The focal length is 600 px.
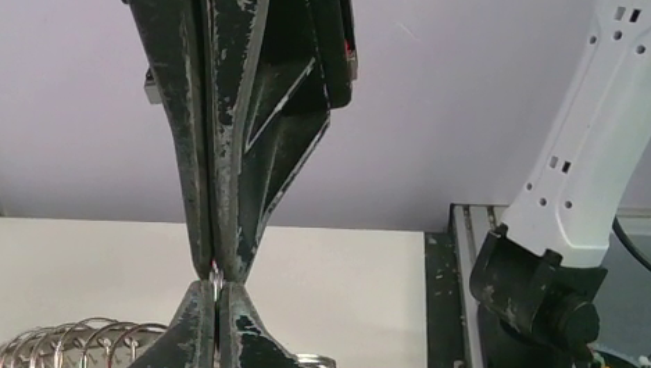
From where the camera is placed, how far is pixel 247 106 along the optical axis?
0.534 ft

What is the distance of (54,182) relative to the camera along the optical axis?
0.886m

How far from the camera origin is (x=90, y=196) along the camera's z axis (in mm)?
890

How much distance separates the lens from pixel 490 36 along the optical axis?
736 millimetres

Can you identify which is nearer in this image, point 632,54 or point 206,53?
point 206,53

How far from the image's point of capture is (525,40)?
0.735 m

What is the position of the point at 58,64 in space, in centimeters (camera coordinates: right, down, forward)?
(-37.1, -16.8, 79.8)

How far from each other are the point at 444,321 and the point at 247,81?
1.716 feet

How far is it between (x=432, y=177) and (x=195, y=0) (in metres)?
0.682

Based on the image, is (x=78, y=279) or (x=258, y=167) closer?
(x=258, y=167)

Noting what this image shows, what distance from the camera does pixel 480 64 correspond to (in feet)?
2.463

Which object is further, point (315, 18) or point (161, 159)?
point (161, 159)

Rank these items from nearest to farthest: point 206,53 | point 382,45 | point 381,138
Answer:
point 206,53, point 382,45, point 381,138

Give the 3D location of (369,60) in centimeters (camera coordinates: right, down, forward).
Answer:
(5.0, -14.9, 75.9)

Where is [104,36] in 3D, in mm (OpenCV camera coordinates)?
(-294, -197, 775)

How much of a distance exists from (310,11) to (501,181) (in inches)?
26.16

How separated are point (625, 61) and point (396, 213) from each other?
1.477 feet

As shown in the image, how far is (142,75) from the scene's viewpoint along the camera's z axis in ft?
2.609

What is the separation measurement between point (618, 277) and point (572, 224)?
0.287 metres

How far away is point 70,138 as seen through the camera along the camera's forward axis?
84.8cm

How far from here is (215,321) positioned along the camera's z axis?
0.376 ft

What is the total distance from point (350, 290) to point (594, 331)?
0.264 m

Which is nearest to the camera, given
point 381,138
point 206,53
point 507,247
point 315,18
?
point 206,53
